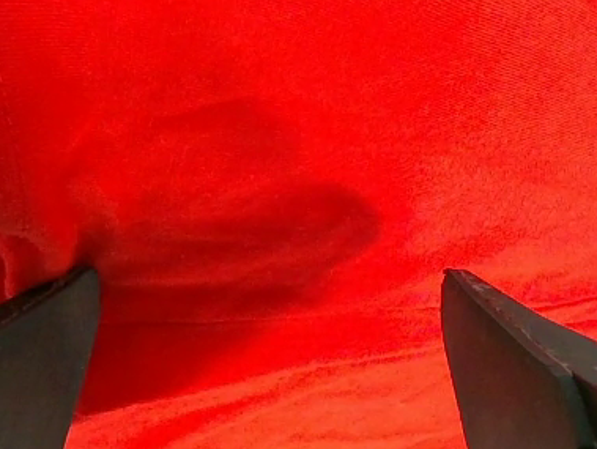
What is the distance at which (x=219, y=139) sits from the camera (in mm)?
132

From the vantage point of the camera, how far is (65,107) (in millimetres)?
116

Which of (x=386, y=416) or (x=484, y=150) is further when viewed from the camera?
(x=386, y=416)

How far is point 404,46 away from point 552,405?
77 mm

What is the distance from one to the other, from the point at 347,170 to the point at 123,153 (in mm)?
53

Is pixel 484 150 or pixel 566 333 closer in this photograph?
pixel 566 333

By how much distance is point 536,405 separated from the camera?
9.2 cm

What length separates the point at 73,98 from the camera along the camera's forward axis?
0.116 metres

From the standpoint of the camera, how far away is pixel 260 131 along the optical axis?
0.134 m

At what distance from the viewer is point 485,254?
193mm

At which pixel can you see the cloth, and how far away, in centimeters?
[315,65], 12.6 centimeters

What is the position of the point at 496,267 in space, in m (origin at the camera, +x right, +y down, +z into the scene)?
(0.064, 0.014, 0.202)

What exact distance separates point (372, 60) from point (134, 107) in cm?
5.0

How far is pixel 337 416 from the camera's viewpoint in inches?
9.16

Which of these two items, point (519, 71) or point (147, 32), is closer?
point (147, 32)

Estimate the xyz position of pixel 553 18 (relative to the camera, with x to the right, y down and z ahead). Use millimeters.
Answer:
(58, -47, 141)

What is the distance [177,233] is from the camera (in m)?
0.145
